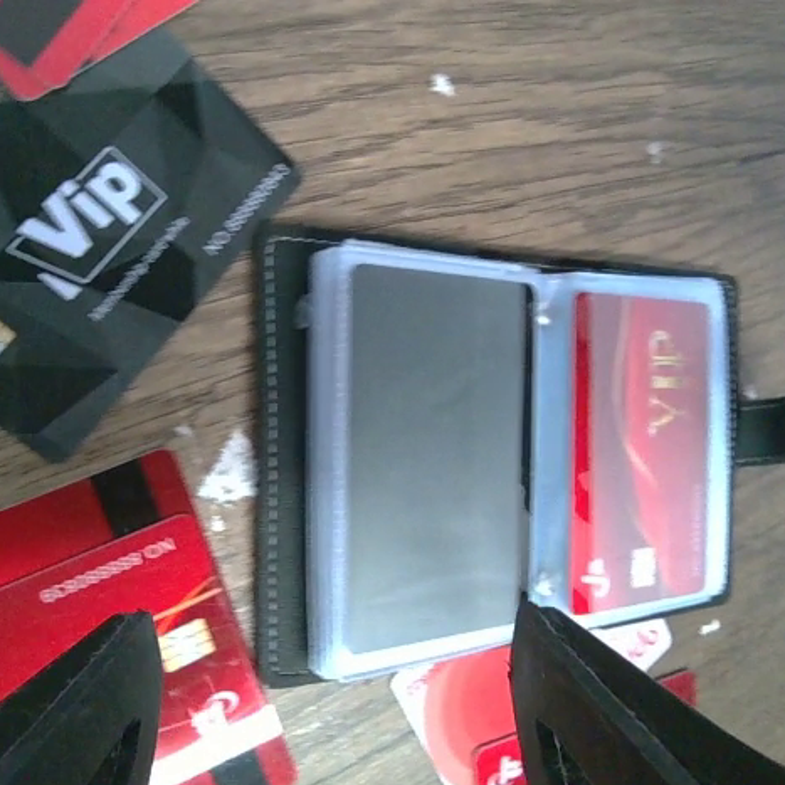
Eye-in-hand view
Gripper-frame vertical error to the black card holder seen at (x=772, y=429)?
2.1 cm down
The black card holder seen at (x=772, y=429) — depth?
around 20.6 cm
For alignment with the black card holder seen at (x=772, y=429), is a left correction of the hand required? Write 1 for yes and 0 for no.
0
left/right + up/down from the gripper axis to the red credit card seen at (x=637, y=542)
8.4 cm right and 3.9 cm down
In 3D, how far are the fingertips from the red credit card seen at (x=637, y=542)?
around 12.1 cm
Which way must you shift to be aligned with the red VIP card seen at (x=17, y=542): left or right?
left
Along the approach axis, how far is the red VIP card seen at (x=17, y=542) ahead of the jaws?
around 3.5 cm
